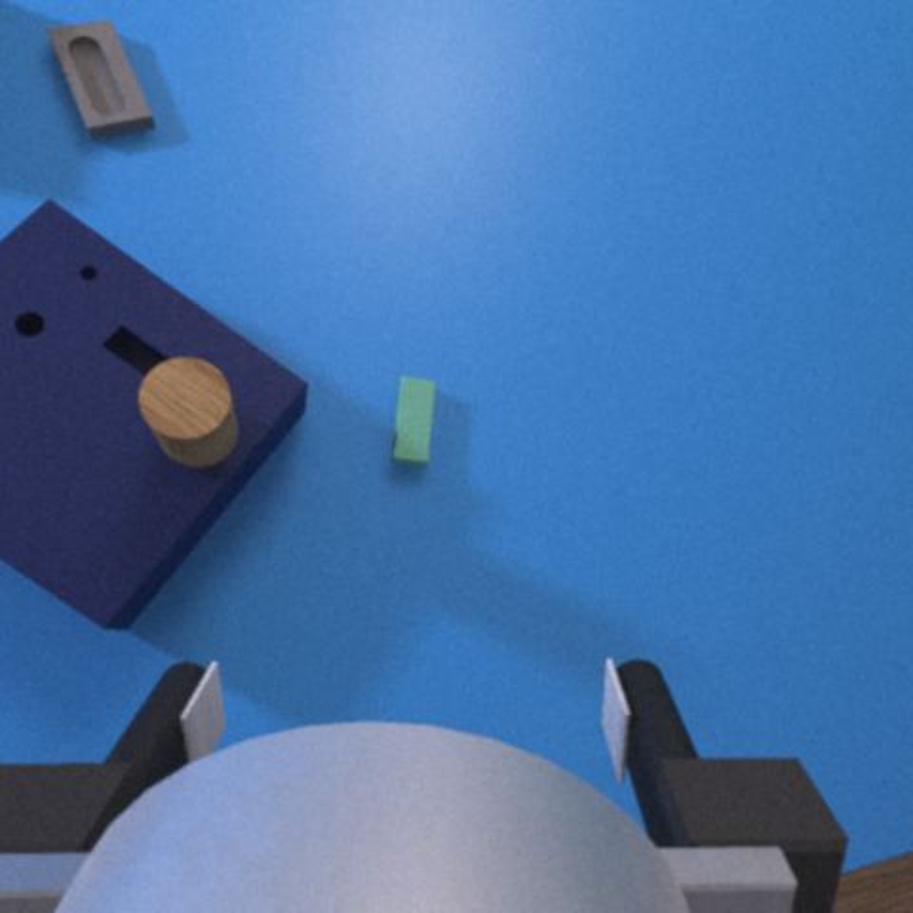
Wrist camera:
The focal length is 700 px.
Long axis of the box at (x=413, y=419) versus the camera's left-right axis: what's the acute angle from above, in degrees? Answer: 85 deg
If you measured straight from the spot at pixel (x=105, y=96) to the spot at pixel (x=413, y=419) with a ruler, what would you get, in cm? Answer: 26.8 centimetres
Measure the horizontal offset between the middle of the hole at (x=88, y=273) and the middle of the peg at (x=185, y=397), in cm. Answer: 9.7 centimetres
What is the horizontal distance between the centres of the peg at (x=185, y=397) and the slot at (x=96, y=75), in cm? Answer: 23.9 centimetres
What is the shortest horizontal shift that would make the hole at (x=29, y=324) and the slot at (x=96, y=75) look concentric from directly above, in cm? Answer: 17.7 centimetres
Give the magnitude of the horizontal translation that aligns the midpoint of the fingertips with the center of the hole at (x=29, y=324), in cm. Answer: 21.7 centimetres
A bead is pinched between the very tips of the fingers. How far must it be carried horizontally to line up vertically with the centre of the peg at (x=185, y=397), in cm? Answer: 13.0 centimetres
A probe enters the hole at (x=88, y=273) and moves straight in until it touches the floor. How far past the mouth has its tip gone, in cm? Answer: 0.7 centimetres
